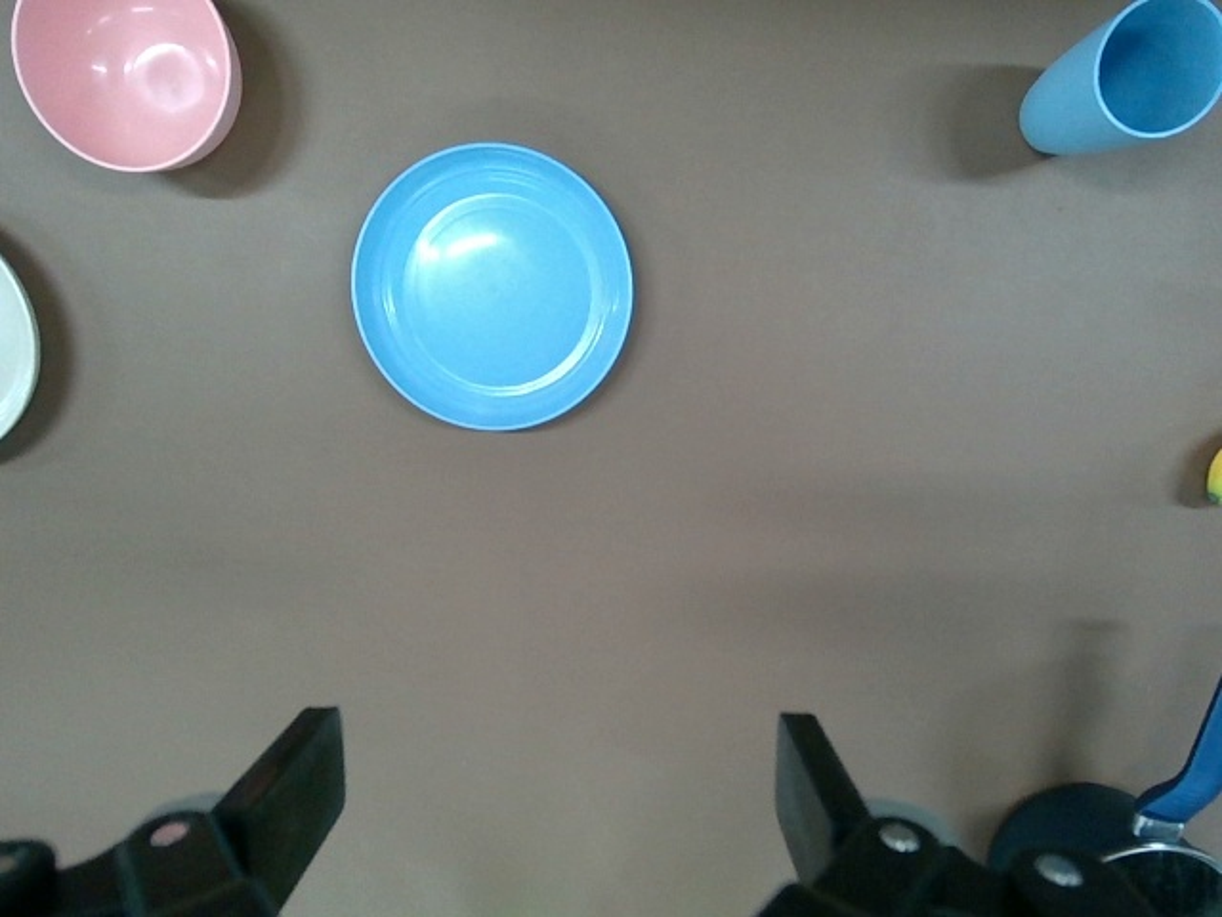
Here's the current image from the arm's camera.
Of right or left, which half of the picture contains the part of the pink bowl at (x=134, y=81)?
left

To centre the pink bowl at (x=134, y=81) in view, should the wrist camera pan left or right?
left

